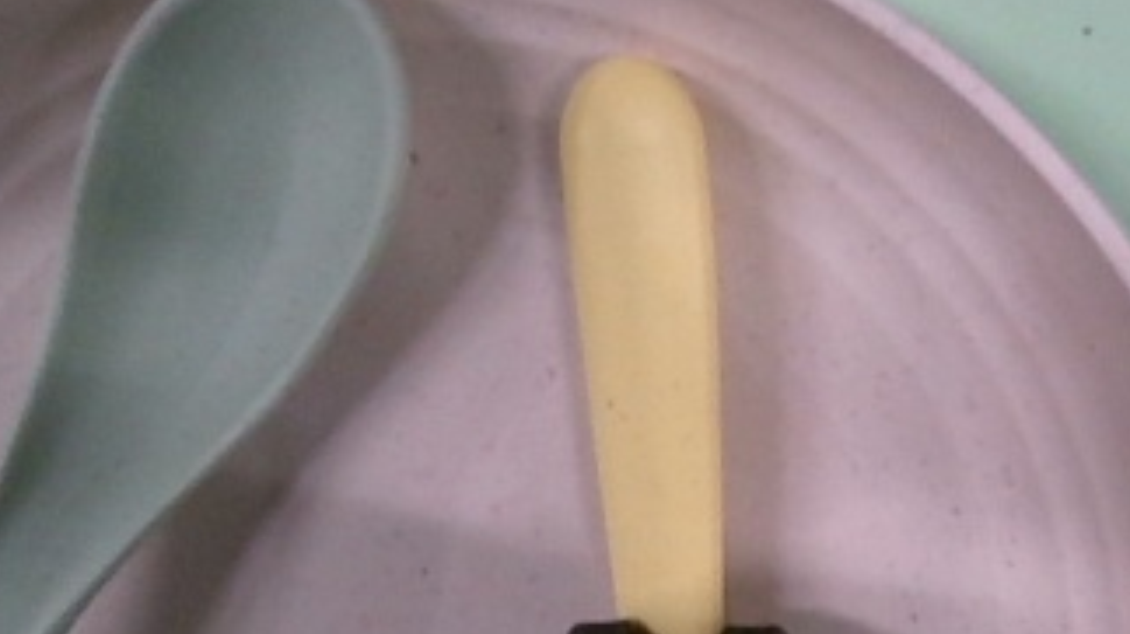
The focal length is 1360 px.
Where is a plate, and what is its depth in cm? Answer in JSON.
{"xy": [988, 492], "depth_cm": 16.7}
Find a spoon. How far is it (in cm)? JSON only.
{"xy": [631, 134], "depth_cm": 15.8}
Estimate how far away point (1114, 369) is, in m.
0.157
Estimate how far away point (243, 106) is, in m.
0.154
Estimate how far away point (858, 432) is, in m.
0.168
